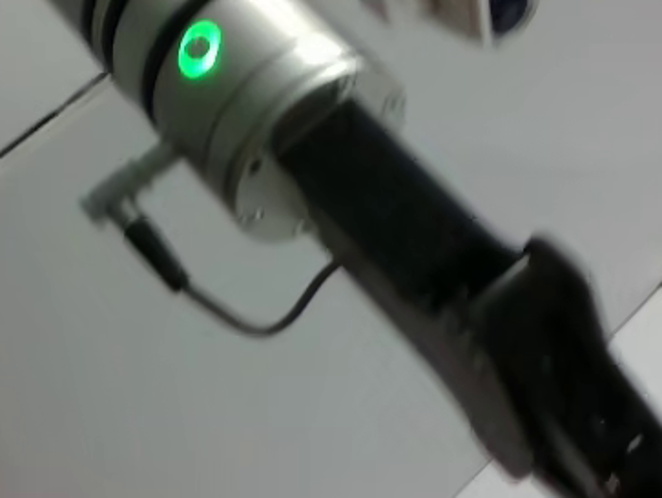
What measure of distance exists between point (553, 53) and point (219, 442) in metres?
0.355

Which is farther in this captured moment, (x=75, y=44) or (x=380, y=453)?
(x=380, y=453)

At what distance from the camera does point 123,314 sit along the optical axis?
0.659 metres

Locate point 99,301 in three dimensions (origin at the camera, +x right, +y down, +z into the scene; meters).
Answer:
(-0.138, 0.031, 0.651)

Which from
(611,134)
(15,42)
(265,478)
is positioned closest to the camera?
(15,42)

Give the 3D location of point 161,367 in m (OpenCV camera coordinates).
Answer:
(-0.105, 0.073, 0.675)

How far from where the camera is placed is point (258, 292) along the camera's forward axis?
2.312 feet

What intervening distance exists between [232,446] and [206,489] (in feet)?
0.106

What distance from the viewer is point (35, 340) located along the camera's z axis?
63.3 cm

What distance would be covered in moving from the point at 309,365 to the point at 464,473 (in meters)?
0.160

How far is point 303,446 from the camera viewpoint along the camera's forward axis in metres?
0.732

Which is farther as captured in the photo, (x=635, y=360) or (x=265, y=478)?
(x=635, y=360)

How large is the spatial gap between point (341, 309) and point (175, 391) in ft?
0.419

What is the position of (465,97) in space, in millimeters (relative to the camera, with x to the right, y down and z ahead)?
(91, -102, 765)

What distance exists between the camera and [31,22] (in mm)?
625

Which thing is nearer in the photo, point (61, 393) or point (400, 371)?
point (61, 393)

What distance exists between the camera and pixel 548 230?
0.815m

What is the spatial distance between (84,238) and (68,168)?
0.041m

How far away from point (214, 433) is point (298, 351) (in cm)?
7.8

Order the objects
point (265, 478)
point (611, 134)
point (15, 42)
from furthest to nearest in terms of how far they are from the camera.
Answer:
point (611, 134)
point (265, 478)
point (15, 42)

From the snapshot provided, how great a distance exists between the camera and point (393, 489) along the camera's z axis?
0.774m

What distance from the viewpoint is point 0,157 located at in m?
0.619

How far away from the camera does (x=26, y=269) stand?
62.8cm
